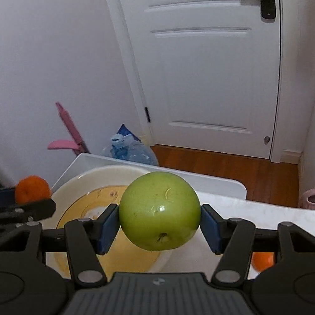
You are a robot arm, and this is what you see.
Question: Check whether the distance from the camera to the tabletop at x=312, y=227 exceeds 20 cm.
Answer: Yes

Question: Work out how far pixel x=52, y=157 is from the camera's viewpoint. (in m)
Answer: 0.883 m

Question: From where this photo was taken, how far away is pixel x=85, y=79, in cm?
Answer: 98.7 cm

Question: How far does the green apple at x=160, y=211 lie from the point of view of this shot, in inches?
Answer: 4.7 in

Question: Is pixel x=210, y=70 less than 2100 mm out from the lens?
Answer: Yes

